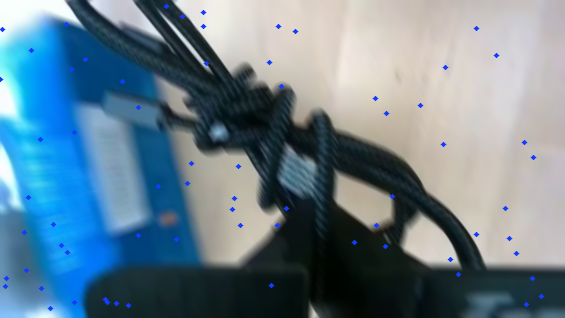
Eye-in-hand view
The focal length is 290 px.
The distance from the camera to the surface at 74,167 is 13.2 centimetres.
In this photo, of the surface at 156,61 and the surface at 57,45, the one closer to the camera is the surface at 156,61.
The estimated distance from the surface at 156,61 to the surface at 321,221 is 8.3 centimetres.
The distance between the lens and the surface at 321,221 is 8.3 centimetres.
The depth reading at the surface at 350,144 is 9.9 centimetres.
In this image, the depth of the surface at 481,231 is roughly 13.8 centimetres.
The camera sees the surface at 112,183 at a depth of 14.5 centimetres.
